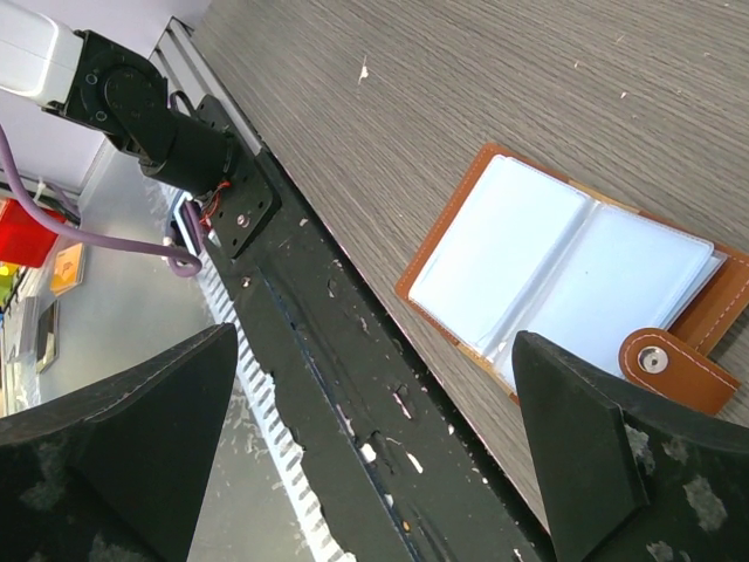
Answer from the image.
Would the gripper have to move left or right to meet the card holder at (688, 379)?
I'd say right.
